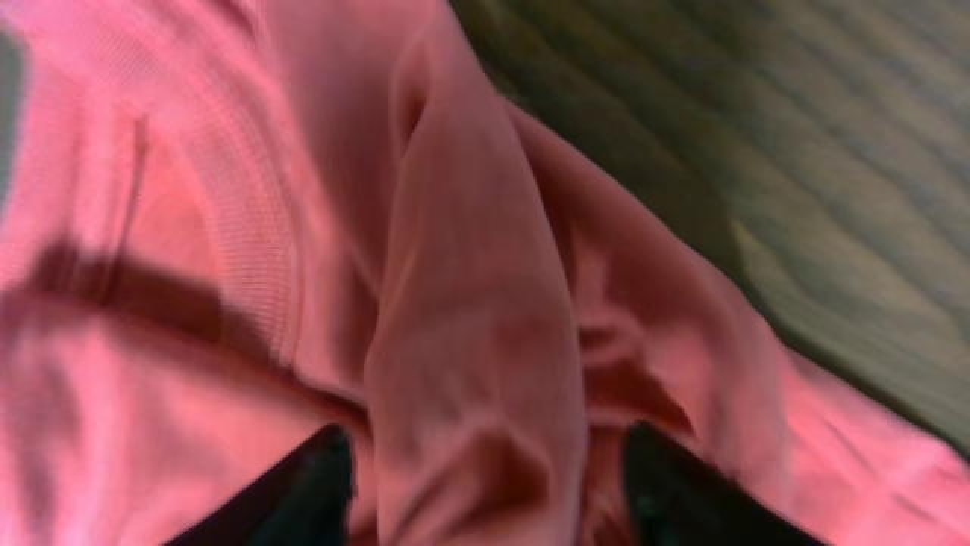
| the coral fabric at (319,247) separation from fingertips | 58 mm |
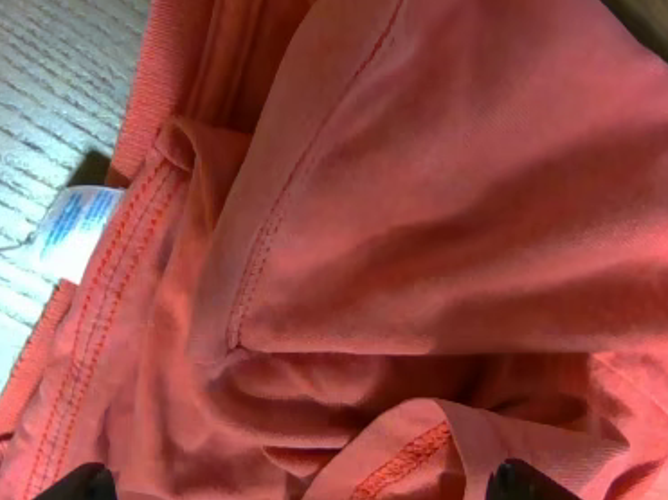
| the coral fabric at (461,259) separation from fingertips | 75 mm |
